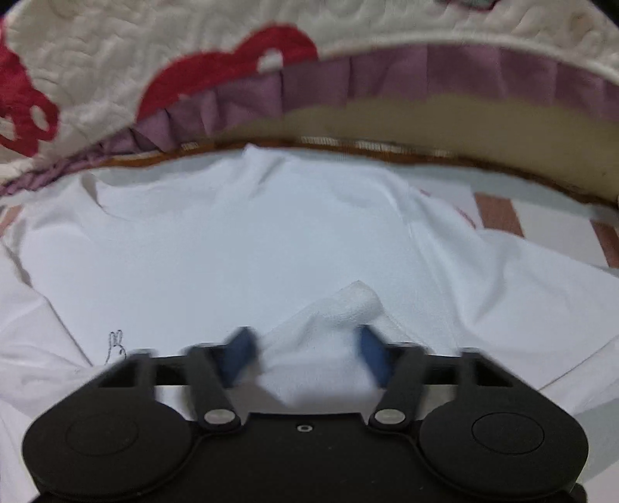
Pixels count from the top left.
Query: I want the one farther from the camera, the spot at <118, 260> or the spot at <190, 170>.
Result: The spot at <190, 170>.
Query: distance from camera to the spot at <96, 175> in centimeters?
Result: Approximately 26.3 cm.
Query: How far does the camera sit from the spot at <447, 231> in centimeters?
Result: Approximately 17.4 cm.
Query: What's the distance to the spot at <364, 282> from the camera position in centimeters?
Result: Approximately 17.3 cm.
